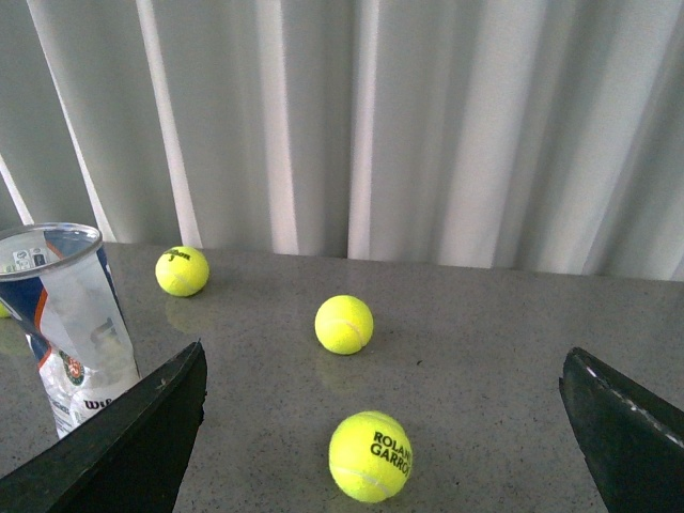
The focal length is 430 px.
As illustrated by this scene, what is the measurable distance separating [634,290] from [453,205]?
298mm

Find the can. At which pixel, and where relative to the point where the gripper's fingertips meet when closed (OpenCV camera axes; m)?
[70, 320], offset (-0.178, 0.014, 0.163)

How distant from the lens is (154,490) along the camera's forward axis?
0.258 feet

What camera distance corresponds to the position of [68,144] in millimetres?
668

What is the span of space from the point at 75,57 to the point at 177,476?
66.2cm

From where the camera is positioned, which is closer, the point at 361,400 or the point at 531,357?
the point at 361,400

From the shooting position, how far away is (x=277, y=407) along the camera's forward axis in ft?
1.404

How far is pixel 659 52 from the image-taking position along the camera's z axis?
49.6cm

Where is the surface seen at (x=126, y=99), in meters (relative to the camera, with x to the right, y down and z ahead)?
(-0.322, -0.242, 0.630)

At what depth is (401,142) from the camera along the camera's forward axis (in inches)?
23.81

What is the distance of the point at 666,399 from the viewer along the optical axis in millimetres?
452

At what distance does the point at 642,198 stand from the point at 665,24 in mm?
260

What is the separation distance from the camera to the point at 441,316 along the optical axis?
566 millimetres

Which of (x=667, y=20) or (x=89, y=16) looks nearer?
(x=667, y=20)

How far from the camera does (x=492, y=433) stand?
406 millimetres

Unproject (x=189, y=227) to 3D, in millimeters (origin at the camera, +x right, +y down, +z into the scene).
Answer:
(-249, -56, 692)

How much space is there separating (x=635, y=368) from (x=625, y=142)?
0.971ft

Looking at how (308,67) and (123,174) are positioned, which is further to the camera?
(123,174)
